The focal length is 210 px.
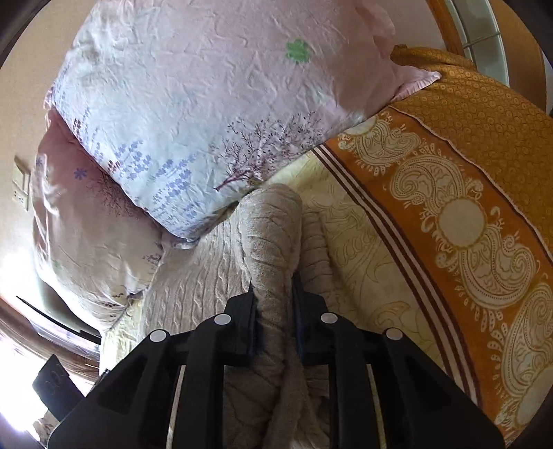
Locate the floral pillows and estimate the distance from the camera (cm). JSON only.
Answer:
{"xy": [194, 138], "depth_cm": 18.8}

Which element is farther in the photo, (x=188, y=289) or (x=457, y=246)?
(x=188, y=289)

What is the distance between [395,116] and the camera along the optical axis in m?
0.177

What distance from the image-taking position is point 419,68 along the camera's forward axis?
7.42 inches

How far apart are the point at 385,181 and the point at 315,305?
5.04 inches

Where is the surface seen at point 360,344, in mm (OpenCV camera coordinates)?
(30, 43, 63)

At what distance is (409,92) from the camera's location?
7.31 inches

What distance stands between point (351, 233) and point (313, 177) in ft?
0.279

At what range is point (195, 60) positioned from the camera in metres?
0.131

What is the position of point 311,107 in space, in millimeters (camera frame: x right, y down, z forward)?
(34, -111, 179)

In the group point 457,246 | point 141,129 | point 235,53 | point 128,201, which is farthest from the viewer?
point 128,201

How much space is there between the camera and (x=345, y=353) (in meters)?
0.059

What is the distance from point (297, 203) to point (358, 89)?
147 mm

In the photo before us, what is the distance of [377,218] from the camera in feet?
0.497

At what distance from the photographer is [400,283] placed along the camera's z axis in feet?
0.389

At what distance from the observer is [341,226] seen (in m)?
0.165

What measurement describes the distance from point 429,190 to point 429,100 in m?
0.129

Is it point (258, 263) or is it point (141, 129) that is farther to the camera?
point (141, 129)
